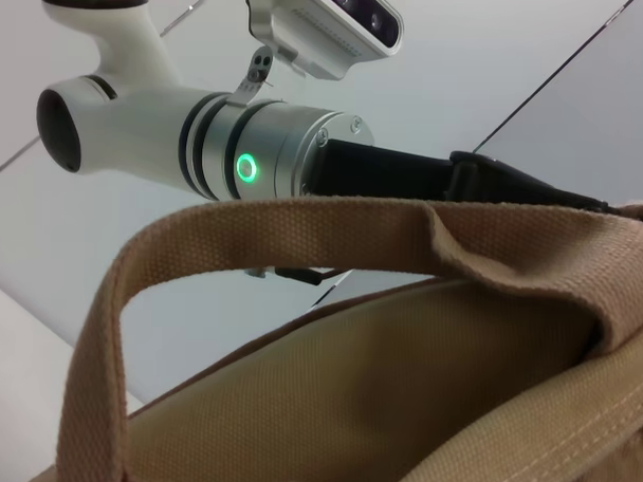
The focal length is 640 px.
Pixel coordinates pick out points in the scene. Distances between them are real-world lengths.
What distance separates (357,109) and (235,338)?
34.4 centimetres

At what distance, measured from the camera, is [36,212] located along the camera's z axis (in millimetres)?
704

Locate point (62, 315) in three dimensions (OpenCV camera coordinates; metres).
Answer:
(-0.299, 0.086, 0.750)

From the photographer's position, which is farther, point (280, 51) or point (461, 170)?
point (280, 51)

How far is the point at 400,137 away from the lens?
0.87 m

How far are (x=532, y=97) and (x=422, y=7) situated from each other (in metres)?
0.22

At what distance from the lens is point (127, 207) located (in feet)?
2.43

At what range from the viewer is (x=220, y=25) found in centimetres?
72.2

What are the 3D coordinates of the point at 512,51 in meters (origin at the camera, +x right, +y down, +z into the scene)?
(0.267, -0.266, 0.902)

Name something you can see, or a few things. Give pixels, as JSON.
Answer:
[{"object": "strap handle", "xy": [300, 236]}]

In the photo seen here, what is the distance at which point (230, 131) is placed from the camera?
0.28 m

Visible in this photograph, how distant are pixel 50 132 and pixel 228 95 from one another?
13.1 centimetres

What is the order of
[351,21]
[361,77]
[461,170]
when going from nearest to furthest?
[461,170] → [351,21] → [361,77]

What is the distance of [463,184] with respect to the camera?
21.9 centimetres

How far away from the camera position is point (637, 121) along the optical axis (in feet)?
2.57

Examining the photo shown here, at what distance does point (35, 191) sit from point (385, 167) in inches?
22.20

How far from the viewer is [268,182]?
271 millimetres

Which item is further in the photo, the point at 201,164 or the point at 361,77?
the point at 361,77
